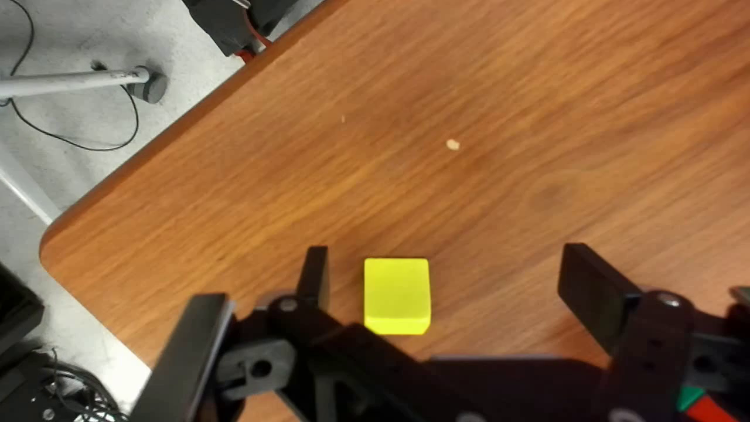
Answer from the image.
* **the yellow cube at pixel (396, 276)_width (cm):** 3
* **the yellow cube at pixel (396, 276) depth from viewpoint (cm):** 20
